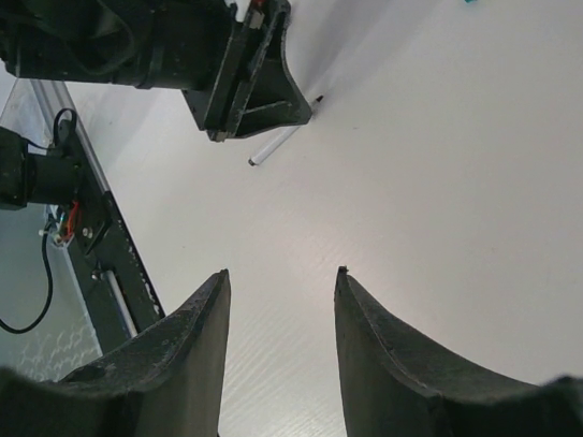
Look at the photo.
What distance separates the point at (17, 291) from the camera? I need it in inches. 28.3 inches
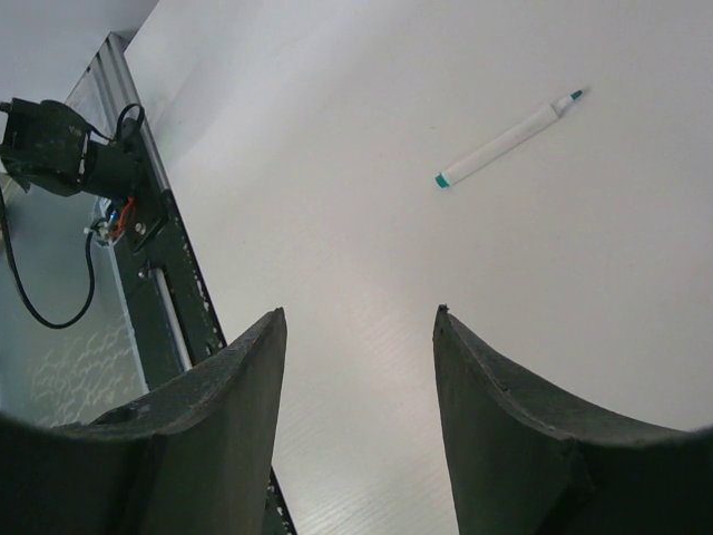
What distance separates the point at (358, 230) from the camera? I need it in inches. 15.8 inches
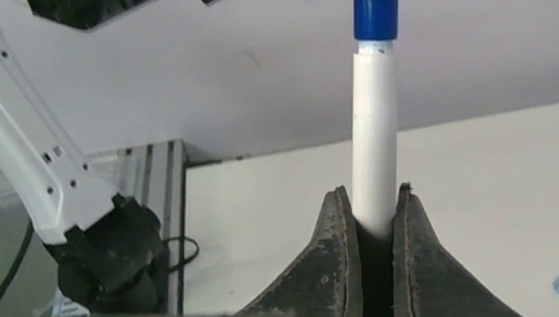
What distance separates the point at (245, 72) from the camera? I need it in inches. 32.8 inches
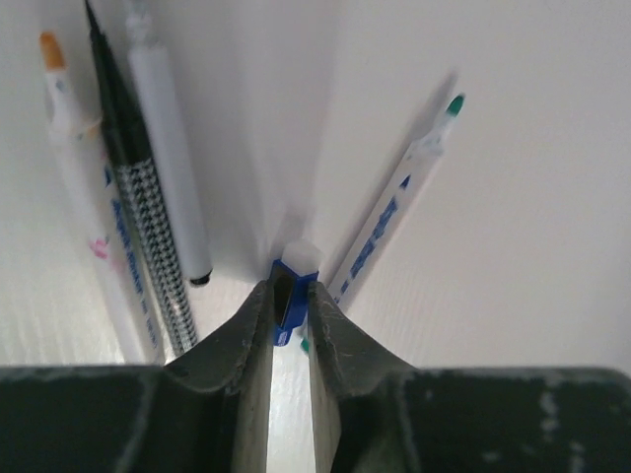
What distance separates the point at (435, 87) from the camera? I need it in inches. 5.4 inches
